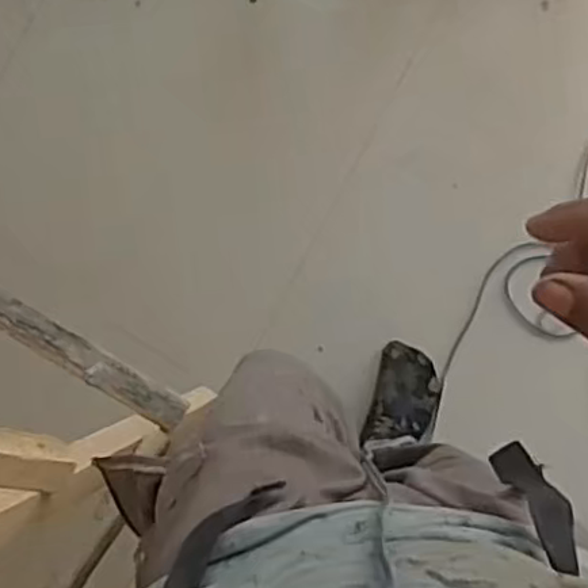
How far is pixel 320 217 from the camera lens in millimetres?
1298

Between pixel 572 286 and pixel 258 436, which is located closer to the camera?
pixel 572 286

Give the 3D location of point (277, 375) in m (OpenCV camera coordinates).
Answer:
(-0.018, 0.074, 0.742)

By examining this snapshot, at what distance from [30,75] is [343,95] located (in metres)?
0.536

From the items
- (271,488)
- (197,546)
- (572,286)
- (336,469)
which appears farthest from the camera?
(336,469)

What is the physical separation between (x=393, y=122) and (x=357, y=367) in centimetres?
38.8

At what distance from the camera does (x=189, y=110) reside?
51.89 inches

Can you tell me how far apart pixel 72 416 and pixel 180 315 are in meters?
0.323

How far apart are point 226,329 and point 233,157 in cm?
28.5

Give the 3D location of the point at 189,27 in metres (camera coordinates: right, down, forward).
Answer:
(-0.175, -0.443, 1.298)

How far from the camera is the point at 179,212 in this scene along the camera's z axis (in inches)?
52.62

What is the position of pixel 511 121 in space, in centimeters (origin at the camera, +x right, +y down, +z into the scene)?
(33.1, -27.0, 129.1)

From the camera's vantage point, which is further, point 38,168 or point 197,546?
point 38,168

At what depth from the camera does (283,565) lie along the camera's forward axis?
15.57 inches

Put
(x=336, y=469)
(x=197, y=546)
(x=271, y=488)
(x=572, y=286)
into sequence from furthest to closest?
(x=336, y=469) > (x=271, y=488) > (x=197, y=546) > (x=572, y=286)

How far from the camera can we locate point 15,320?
101.8cm

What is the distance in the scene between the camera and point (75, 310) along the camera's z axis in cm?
132.1

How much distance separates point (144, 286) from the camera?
1339 millimetres

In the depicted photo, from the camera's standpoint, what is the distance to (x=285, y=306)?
1.308 meters

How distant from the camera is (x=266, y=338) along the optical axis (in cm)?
130.3

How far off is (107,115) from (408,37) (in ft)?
1.669

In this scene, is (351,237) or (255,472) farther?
(351,237)

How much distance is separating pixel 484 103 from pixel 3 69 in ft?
2.624
